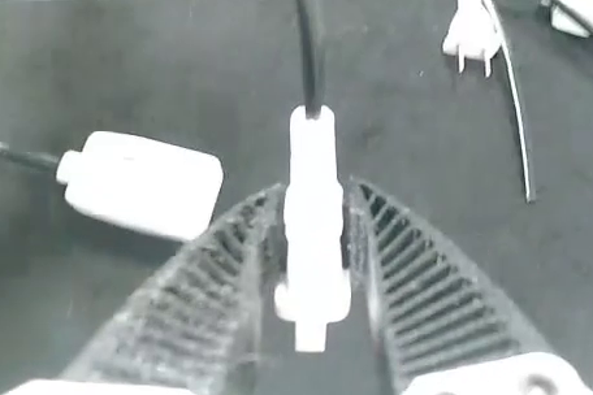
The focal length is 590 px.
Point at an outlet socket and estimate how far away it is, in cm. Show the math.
Position in the image: (143, 187)
Edge pixels: (60, 164), (215, 203)
Span in pixels = sqrt((215 - 60)^2 + (203 - 164)^2) = 160 px
Real span ≈ 6.2 cm
Distance from the camera = focal length * real span / span in pixels = 590 * 6.2 / 160 = 22.9 cm
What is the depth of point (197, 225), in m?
0.226
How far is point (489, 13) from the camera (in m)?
0.289
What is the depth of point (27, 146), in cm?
23.1
